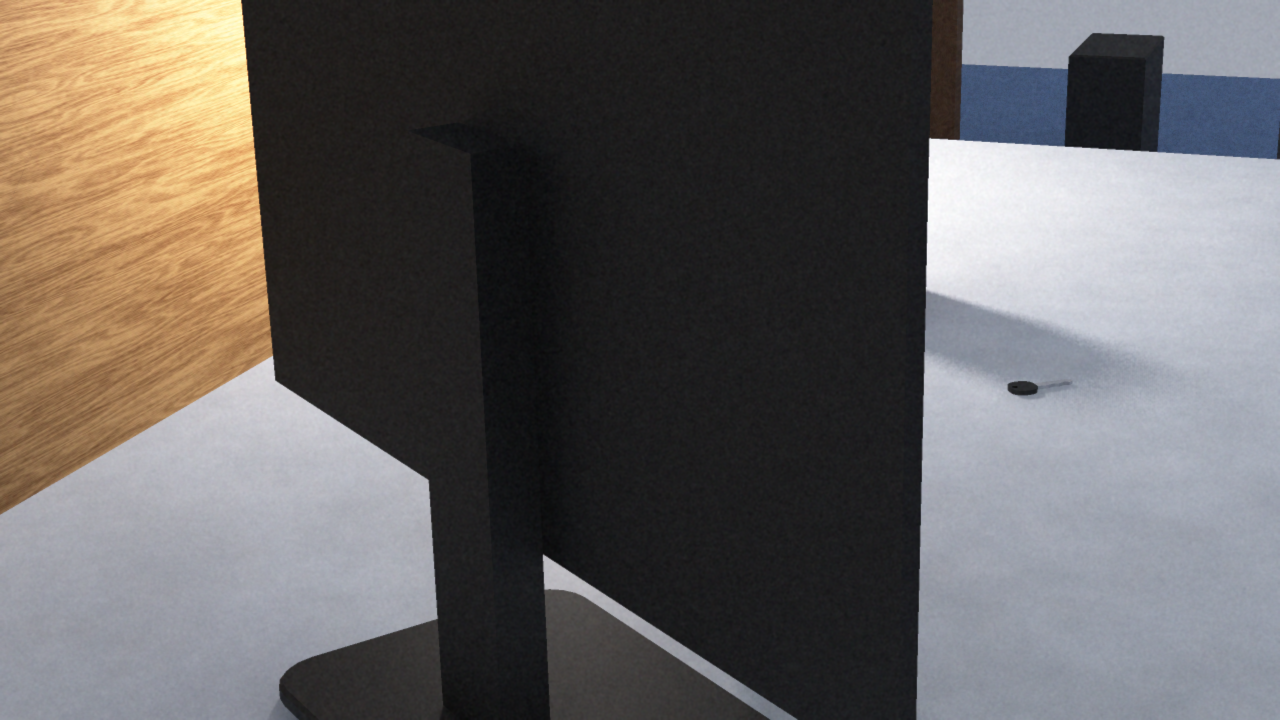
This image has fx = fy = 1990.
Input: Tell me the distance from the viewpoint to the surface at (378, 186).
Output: 925 mm
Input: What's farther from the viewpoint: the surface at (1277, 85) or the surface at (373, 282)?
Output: the surface at (1277, 85)
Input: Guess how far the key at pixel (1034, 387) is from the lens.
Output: 1320 mm
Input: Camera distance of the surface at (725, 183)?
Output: 689 mm
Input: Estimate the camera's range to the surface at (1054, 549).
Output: 1085 mm
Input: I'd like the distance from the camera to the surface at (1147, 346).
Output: 1404 mm
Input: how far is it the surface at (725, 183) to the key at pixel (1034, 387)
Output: 677 mm
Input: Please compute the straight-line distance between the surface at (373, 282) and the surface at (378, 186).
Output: 51 mm
